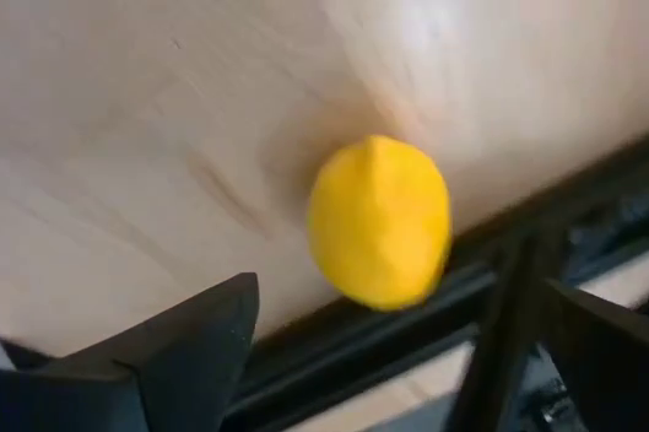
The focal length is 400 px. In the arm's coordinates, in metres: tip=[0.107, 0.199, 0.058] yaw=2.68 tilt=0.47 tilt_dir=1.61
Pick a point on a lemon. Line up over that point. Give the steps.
Lemon: pixel (380, 200)
Going straight down, the gripper lands at: (382, 233)
Gap right in the image ≈ 0.001 m
Gap up in the image ≈ 0.008 m
Image right, in the arm's axes = (cos(yaw), sin(yaw)) = (cos(2.68), sin(2.68)) = (-0.895, 0.445)
Image up, in the arm's axes = (-sin(yaw), cos(yaw)) = (-0.445, -0.895)
Move = gap right * image right + gap up * image up = 0.001 * (-0.895, 0.445) + 0.008 * (-0.445, -0.895) = (-0.004, -0.007) m
Target = tip + move = (0.107, 0.199) + (-0.004, -0.007) = (0.103, 0.192) m
Distance to move = sqrt((-0.004)^2 + (-0.007)^2) = 0.008 m
Already lined up (within 0.02 m)? 0.008 < 0.02, so yes
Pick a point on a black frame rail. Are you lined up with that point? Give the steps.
Black frame rail: pixel (351, 345)
Going straight down, the gripper lands at: (382, 233)
Gap right in the image ≈ -0.007 m
Gap up in the image ≈ -0.109 m
Image right, in the arm's axes = (cos(yaw), sin(yaw)) = (cos(2.68), sin(2.68)) = (-0.895, 0.445)
Image up, in the arm's axes = (-sin(yaw), cos(yaw)) = (-0.445, -0.895)
Move = gap right * image right + gap up * image up = -0.007 * (-0.895, 0.445) + (-0.109) * (-0.445, -0.895) = (0.055, 0.094) m
Target = tip + move = (0.107, 0.199) + (0.055, 0.094) = (0.162, 0.293) m
Distance to move = sqrt(0.055^2 + 0.094^2) = 0.109 m
Lined up (within 0.02 m)? 0.109 >= 0.02, so no
